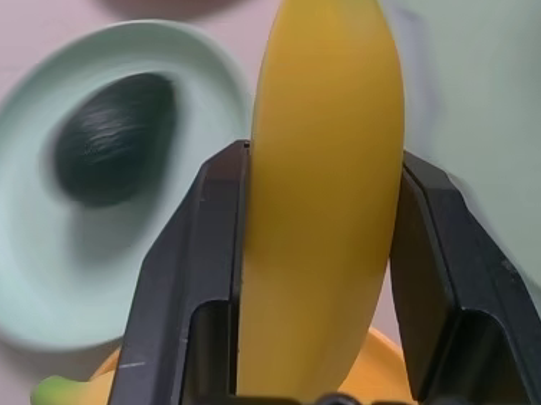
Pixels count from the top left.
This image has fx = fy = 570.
**Check whether the width of the avocado is under 4 cm.
[a] Yes [b] No**
b

**In this picture, how far from the camera is the avocado?
[a] 7 cm [b] 64 cm [c] 15 cm [d] 31 cm**
d

